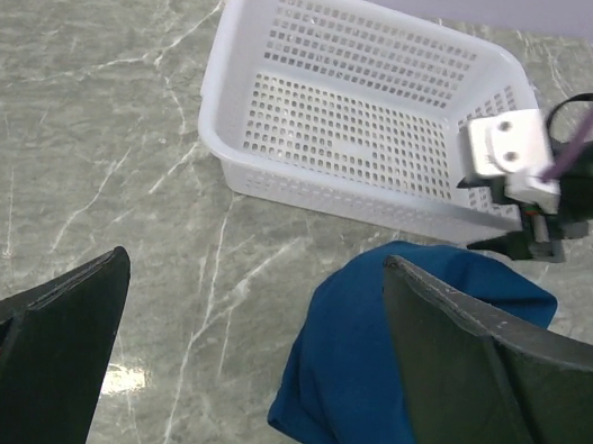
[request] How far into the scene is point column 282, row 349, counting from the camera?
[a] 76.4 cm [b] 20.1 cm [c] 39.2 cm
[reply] [c]
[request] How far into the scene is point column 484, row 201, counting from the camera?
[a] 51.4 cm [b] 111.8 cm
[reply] [a]
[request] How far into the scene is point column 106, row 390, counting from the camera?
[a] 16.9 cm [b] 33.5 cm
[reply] [b]
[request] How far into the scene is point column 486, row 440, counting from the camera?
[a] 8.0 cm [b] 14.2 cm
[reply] [a]
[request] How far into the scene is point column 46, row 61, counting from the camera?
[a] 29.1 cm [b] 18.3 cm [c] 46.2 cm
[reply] [c]
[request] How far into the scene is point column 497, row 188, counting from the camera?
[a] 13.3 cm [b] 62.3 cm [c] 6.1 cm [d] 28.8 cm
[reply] [d]
